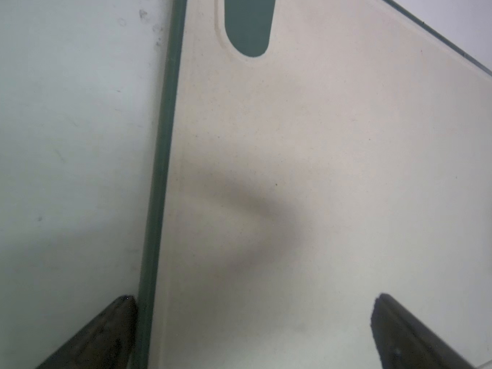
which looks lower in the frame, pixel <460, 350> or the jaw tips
Pixel <460, 350>.

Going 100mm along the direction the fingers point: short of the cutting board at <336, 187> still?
No.

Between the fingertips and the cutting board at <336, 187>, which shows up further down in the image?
The fingertips.

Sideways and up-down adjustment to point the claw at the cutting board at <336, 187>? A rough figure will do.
47mm right, 14mm up.

